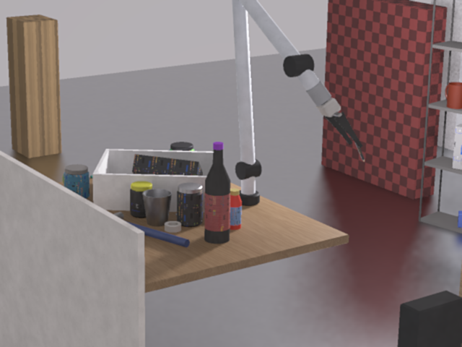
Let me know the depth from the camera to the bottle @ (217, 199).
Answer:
3.25 m from the camera.
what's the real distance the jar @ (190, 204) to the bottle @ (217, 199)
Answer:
That's roughly 0.17 m.
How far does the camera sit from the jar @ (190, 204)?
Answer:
It's roughly 3.40 m from the lens.
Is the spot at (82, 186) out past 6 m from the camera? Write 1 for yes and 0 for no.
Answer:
0
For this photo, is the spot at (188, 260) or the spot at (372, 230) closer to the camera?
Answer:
The nearer one is the spot at (188, 260).
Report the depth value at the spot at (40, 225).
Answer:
3.44 m or so.
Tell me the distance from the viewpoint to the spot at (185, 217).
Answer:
I'd estimate 3.42 m.
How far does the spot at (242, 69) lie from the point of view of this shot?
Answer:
That's 3.55 m.
